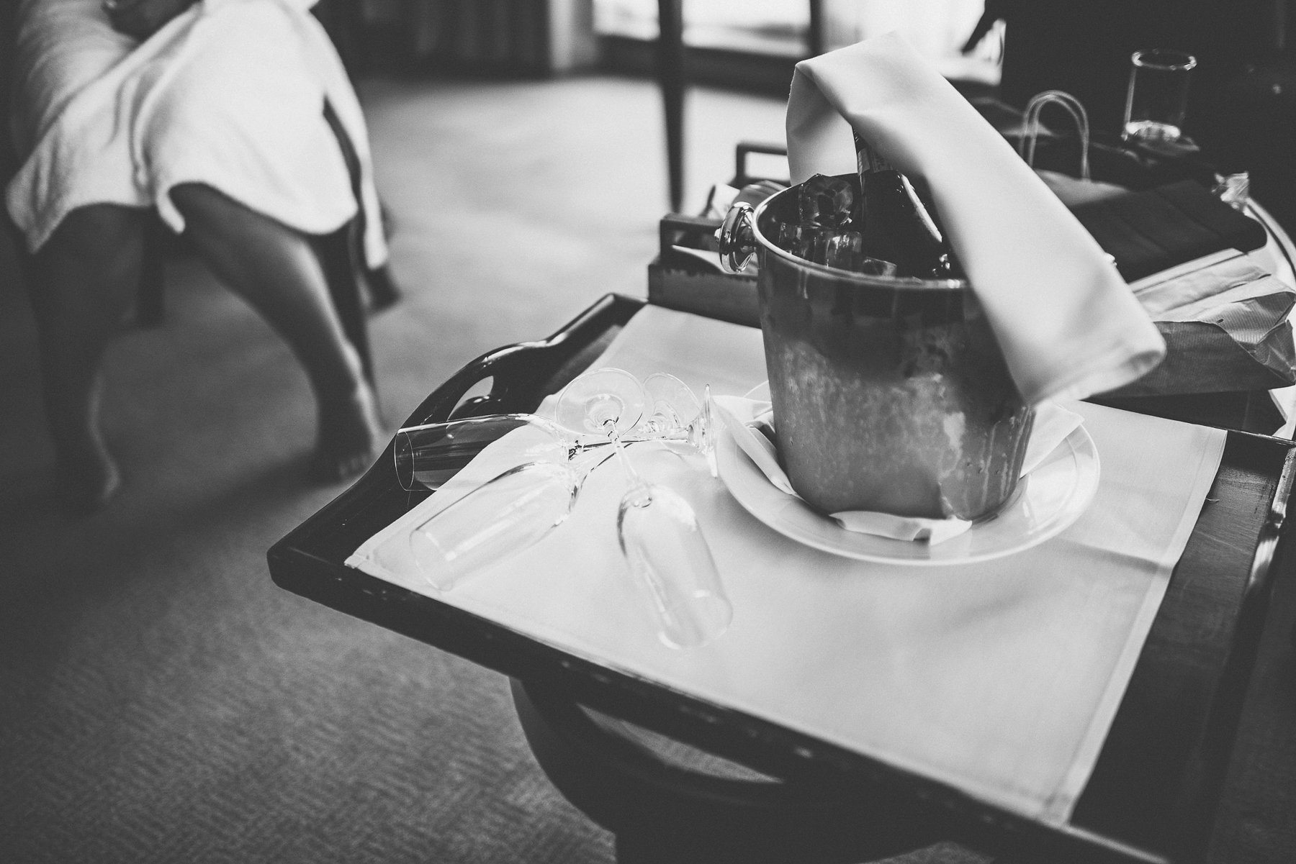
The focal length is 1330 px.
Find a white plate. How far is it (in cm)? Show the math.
Position in the image: (976, 543)
Edges: (738, 501), (1093, 499)
Apparent span = √((1093 − 738)² + (501 − 499)²) = 355 px
Physical span ≈ 26.0 cm
Depth = focal length × physical span ÷ apparent span = 1330 × 26.0 ÷ 355 = 97.4 cm
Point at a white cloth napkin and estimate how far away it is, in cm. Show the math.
Position in the image: (978, 215)
Edges: (826, 55), (1134, 378)
Apparent span = √((1134 − 826)² + (378 − 55)²) = 446 px
Physical span ≈ 28.4 cm
Depth = focal length × physical span ÷ apparent span = 1330 × 28.4 ÷ 446 = 84.7 cm
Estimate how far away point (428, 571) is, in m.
0.959
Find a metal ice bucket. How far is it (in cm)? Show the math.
Position in the image: (880, 381)
Edges: (727, 215), (997, 506)
Apparent span = √((997 − 727)² + (506 − 215)²) = 397 px
Physical span ≈ 27.3 cm
Depth = focal length × physical span ÷ apparent span = 1330 × 27.3 ÷ 397 = 91.5 cm
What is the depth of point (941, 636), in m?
0.906
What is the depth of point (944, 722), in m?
0.842
